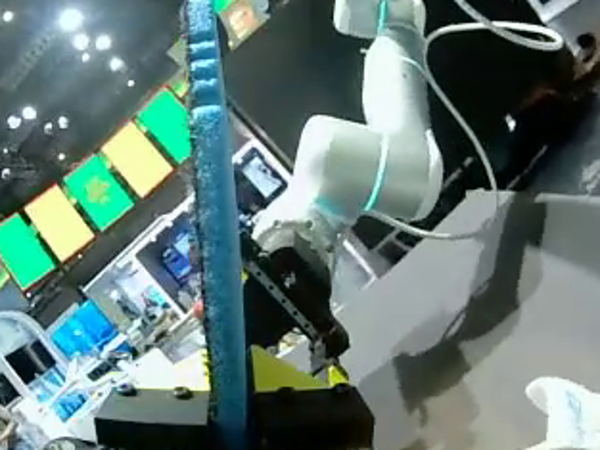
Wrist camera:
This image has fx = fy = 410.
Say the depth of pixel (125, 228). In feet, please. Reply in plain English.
I'd estimate 22.1 feet.
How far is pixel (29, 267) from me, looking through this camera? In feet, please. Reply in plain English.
Depth: 19.3 feet.
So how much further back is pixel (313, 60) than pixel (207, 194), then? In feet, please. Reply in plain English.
I'd say 6.7 feet.
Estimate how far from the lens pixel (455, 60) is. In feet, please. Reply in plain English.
I'd estimate 7.3 feet.
